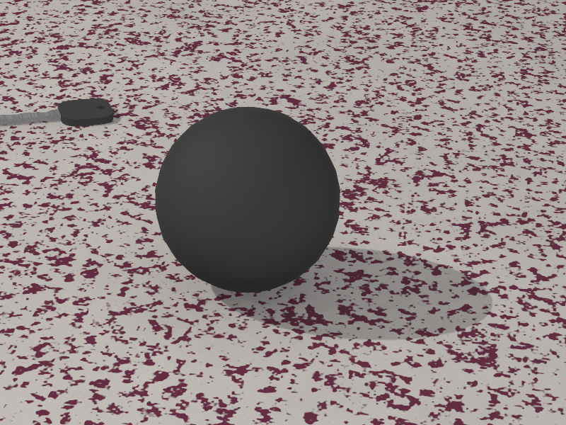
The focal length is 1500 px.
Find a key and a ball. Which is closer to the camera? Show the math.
Key: at (68, 113), depth ≈ 68.7 cm
Ball: at (247, 199), depth ≈ 50.8 cm
Comparison: 50.8 < 68.7
Answer: ball
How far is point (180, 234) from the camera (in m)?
0.520
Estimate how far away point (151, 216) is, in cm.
60.2
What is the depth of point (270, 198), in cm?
50.9
